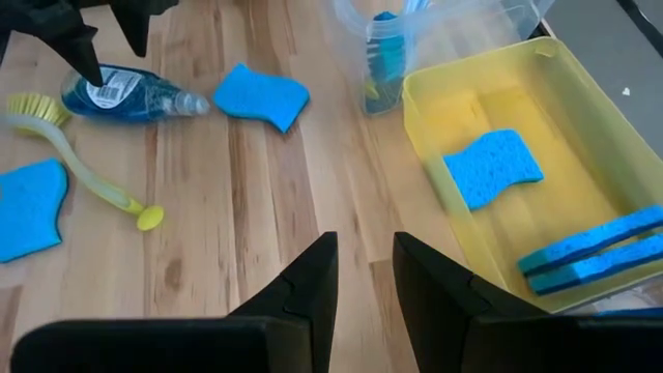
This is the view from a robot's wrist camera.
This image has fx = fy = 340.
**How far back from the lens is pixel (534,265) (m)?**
0.295

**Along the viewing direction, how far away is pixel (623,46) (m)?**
1.521

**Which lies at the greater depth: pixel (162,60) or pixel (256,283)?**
pixel (162,60)

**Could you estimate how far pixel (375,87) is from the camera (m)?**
0.378

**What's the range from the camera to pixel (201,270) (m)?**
0.341

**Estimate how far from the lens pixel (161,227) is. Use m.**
0.363

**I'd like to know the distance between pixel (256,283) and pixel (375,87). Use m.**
0.245

